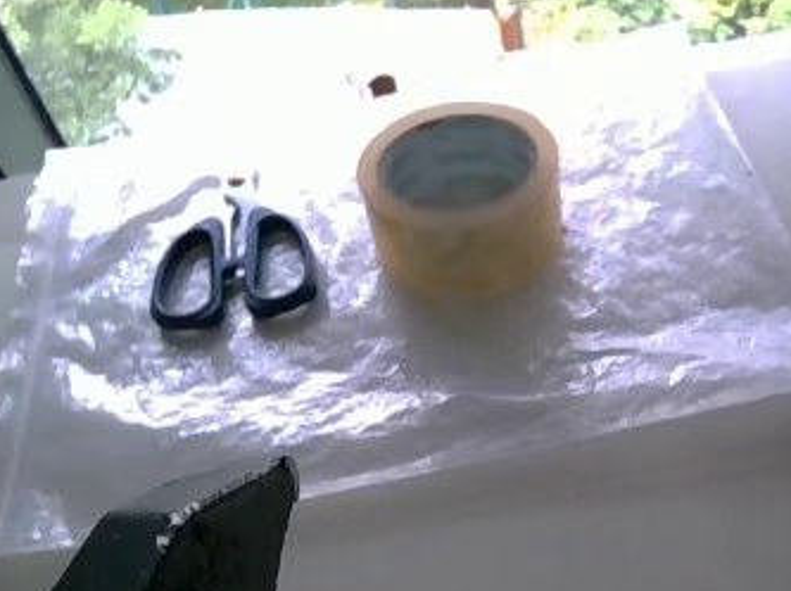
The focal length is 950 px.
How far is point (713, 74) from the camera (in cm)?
56.6
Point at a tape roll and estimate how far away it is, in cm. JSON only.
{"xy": [462, 176], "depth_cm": 46.5}
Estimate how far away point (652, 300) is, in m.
0.448
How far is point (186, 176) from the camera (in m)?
0.538
